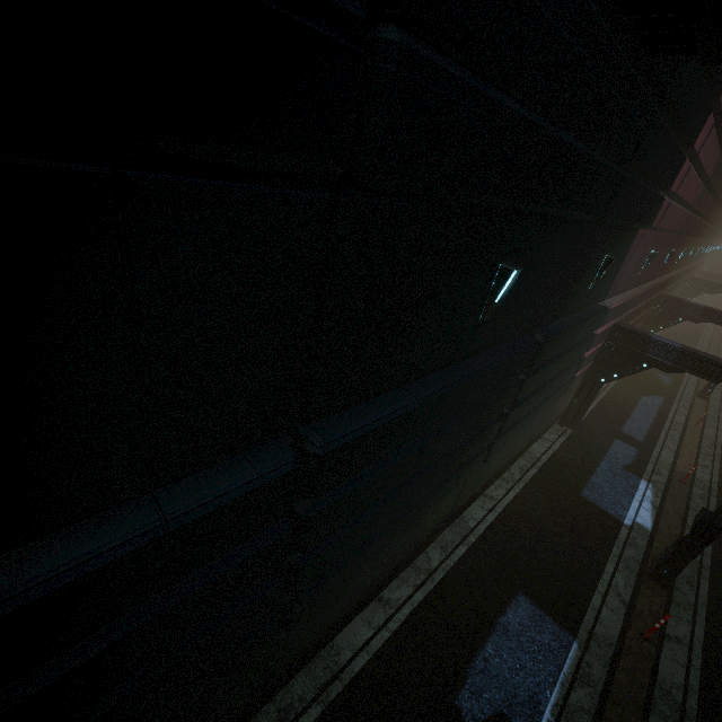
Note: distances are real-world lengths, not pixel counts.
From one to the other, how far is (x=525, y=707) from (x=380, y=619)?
10.00ft

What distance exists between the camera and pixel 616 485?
43.1ft

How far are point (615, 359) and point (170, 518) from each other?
1595cm

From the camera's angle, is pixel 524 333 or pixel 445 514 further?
pixel 445 514

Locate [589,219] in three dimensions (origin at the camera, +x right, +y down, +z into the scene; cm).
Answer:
(385, -239, 609)

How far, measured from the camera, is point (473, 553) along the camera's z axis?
31.5 feet

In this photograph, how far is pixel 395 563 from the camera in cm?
856

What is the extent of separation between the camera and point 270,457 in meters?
3.29

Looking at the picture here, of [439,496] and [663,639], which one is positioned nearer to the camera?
[439,496]

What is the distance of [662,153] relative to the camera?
7.09 metres

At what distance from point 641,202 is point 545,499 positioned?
8.94m

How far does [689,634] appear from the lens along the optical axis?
28.9ft

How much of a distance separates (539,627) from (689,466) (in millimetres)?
11937

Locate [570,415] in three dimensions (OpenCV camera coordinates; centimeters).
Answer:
(907, 237, 1564)

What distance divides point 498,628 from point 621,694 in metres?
2.51

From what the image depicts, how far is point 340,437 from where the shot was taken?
12.3ft

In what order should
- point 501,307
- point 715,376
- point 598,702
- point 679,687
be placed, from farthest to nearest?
point 715,376
point 679,687
point 598,702
point 501,307

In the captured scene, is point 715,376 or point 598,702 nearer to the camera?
point 598,702

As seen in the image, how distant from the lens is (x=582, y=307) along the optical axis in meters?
9.58

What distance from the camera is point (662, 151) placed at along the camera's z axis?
276 inches

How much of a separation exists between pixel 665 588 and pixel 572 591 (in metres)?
2.81

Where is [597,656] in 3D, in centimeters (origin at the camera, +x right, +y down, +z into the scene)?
(522, 652, 797)

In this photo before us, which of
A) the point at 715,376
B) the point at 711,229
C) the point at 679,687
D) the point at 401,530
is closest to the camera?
the point at 401,530
